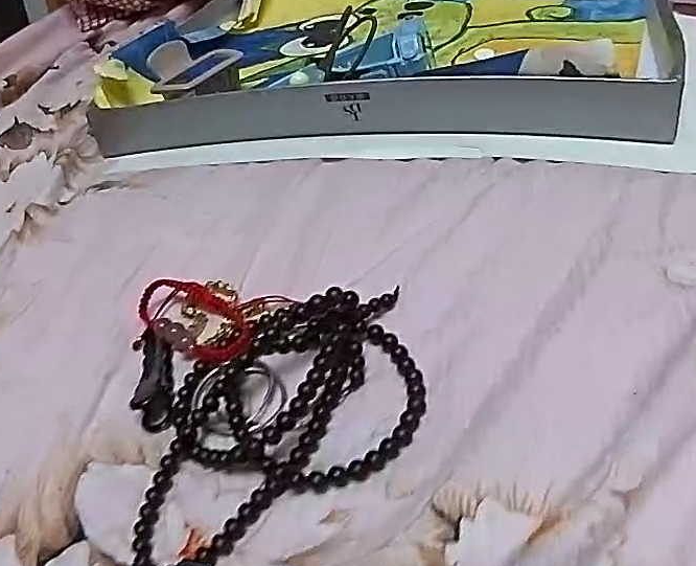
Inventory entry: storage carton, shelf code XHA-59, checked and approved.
[request] Compare the depth of the shallow grey rectangular tray seen at (x=390, y=114) and point (x=683, y=222). Which is farther? Return JSON.
[reply] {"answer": "shallow grey rectangular tray seen at (x=390, y=114)"}
[request] Let me know the depth of point (x=563, y=417). In m, please. Return JSON.
[reply] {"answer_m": 0.172}
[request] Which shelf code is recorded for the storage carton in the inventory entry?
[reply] The recorded shelf code is XHA-59.
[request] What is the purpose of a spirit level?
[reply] A spirit level is used to check whether a surface is perfectly horizontal or vertical.
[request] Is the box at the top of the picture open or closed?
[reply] It is open.
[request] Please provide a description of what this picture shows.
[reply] The picture shows a tangle of dark beaded strands with a red braided bracelet and silver-coloured rings on a pale pink floral fabric, with a shallow grey box holding assorted items behind them.
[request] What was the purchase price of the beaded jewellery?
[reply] The photo cannot show this.
